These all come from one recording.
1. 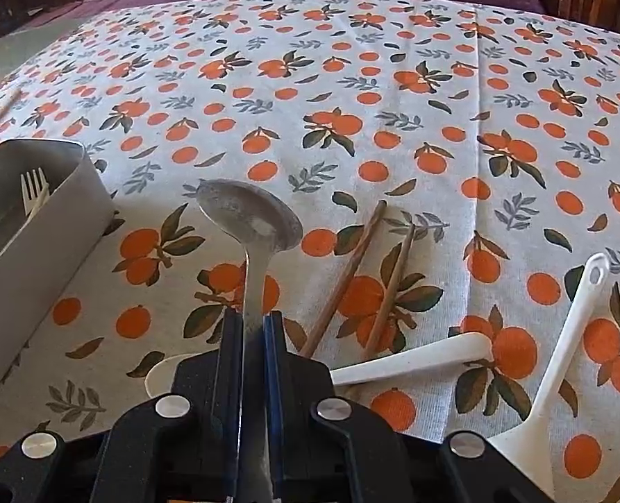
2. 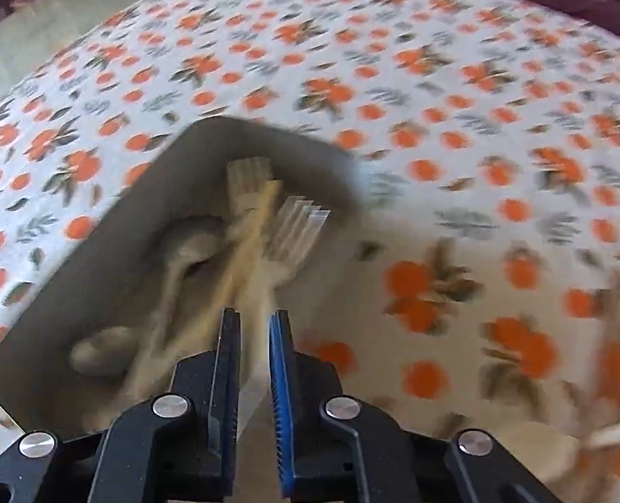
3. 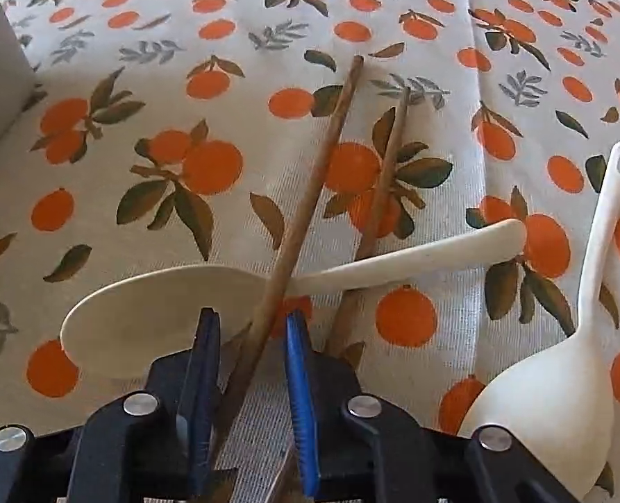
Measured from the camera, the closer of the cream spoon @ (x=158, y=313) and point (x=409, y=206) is the cream spoon @ (x=158, y=313).
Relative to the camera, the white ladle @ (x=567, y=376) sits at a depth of 0.106 m.
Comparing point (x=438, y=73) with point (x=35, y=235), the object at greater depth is point (x=438, y=73).
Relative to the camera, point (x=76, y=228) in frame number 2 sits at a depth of 0.273 m.
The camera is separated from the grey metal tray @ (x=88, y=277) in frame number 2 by 0.209 m.
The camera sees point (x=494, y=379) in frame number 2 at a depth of 0.206 m.
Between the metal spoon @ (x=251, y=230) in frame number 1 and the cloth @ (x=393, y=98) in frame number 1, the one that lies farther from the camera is the cloth.
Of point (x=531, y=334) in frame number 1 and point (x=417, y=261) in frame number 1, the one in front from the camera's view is point (x=531, y=334) in frame number 1.
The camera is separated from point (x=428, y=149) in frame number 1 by 0.293 m.
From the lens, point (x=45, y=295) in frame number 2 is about 0.184 m away.
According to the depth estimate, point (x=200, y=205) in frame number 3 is 0.155 m from the camera.
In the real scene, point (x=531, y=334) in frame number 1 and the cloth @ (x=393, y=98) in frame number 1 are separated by 0.228 m, point to point.
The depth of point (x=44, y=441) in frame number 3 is 0.066 m.
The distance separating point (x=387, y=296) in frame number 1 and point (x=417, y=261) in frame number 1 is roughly 0.030 m.
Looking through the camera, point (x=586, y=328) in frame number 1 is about 0.190 m away.
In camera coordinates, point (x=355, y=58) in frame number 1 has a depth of 0.397 m.
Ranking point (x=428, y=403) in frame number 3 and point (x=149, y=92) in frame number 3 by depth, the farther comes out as point (x=149, y=92) in frame number 3.
